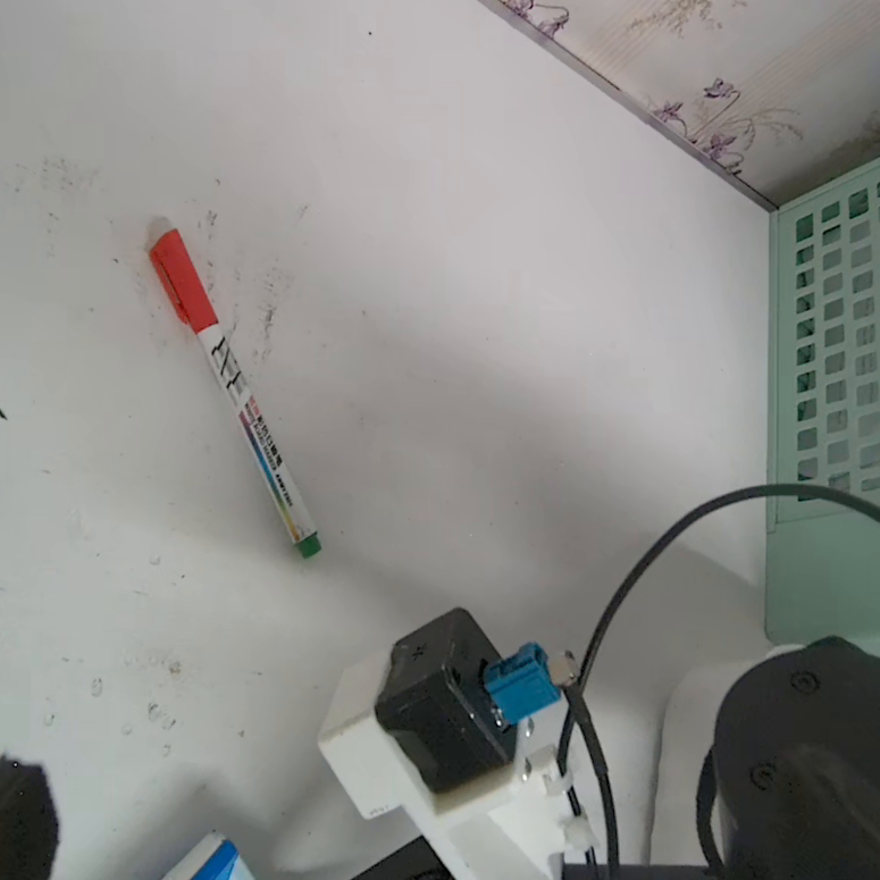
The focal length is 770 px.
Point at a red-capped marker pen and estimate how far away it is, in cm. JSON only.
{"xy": [169, 257], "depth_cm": 32.3}
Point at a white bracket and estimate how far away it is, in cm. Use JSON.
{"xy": [502, 829], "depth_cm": 19.8}
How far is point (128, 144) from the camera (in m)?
0.337
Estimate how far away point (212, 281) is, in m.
0.341
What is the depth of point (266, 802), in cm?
29.4
